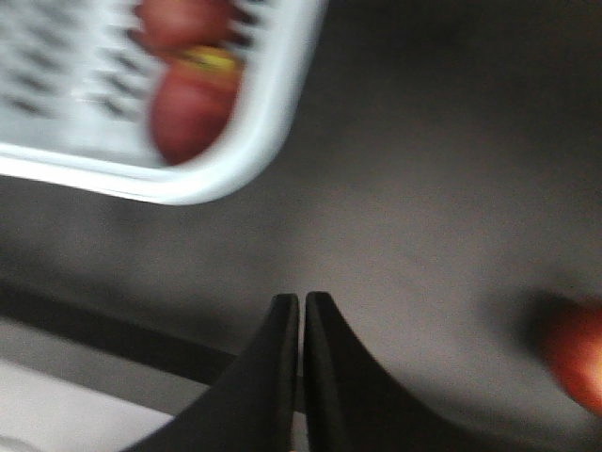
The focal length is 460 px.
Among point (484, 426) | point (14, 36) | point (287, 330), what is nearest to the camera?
point (287, 330)

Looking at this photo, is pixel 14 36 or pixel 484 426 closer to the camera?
pixel 14 36

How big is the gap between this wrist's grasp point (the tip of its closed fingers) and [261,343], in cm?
3.0

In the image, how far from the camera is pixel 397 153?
37.0 centimetres

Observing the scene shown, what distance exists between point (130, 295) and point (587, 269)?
35.4 cm

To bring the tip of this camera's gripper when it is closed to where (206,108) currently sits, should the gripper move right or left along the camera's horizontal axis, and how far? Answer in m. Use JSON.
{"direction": "left", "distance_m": 0.061}

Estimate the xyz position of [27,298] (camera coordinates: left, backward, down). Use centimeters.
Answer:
(19.7, -34.1, 6.0)

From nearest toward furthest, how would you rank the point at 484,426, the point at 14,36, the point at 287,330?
the point at 287,330
the point at 14,36
the point at 484,426

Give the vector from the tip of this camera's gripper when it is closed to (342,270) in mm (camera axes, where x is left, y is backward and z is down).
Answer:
(-33, -244, 13)

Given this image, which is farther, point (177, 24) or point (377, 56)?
point (377, 56)

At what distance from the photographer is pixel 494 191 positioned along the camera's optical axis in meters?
0.369

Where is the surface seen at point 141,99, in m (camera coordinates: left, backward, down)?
(0.122, -0.361, -0.089)

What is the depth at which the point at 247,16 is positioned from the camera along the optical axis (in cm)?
33.0

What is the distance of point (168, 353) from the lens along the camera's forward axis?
0.322 m

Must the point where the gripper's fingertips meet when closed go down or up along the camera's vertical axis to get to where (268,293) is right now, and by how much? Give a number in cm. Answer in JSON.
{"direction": "down", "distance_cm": 3.1}

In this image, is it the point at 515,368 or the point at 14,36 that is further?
the point at 515,368

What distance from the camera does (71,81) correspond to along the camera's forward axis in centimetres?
34.4

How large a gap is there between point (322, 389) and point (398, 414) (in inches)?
0.61

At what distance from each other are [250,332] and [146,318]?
0.080 meters

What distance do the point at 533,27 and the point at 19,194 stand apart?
0.426 m

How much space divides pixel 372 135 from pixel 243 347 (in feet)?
0.637

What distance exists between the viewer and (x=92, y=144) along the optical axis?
348mm

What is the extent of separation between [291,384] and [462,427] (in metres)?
0.328

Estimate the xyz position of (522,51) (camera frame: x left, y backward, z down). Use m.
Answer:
(-0.177, -0.374, -0.131)

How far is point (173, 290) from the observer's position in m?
0.361

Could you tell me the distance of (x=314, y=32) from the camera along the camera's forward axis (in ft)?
1.223

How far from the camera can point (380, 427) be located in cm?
6.4
